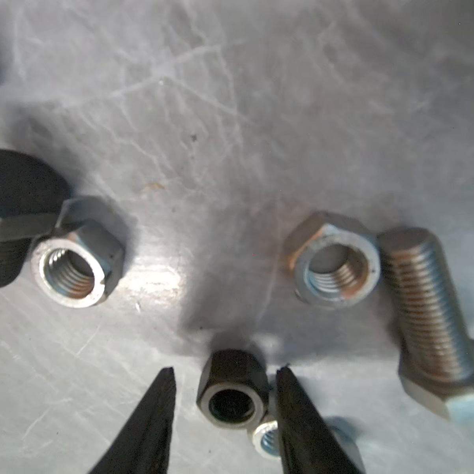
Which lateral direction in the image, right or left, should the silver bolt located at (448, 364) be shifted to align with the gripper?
Left.
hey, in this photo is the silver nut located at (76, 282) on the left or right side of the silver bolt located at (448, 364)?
Left.
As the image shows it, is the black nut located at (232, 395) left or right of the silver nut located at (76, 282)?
Right.
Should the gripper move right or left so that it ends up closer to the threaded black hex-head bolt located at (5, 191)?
Left.
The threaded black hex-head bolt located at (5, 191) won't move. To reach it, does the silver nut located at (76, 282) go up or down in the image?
Up.
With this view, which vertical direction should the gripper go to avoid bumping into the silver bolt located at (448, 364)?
Down.
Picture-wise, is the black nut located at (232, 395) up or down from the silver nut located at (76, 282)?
Down.
